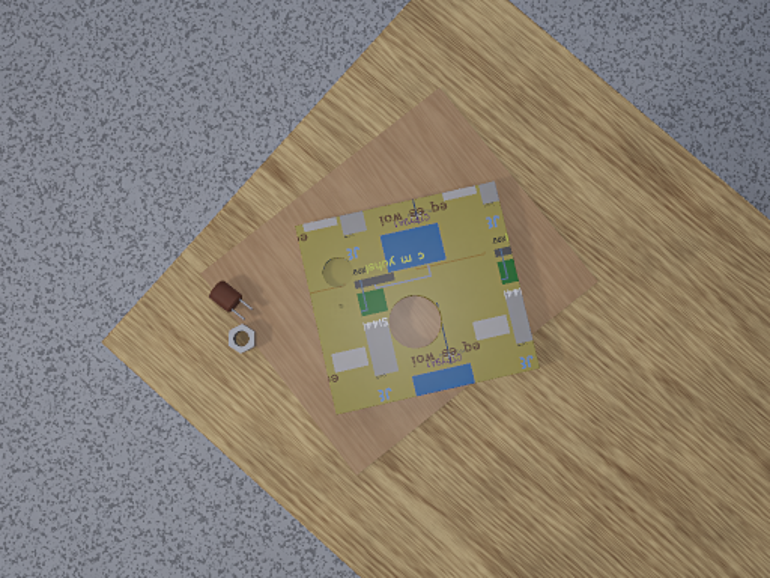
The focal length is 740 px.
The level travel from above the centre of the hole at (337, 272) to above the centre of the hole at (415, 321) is 93 mm.
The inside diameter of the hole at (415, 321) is 54 mm.
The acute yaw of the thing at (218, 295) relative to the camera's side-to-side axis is 38°.
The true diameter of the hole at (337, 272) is 31 mm.
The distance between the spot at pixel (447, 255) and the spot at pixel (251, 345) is 217 mm.
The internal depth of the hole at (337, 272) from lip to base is 6 mm.
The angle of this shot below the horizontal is 86°.
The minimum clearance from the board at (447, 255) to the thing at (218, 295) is 60 mm.
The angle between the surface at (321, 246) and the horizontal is 0°.
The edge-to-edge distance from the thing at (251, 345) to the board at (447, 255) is 63 mm.
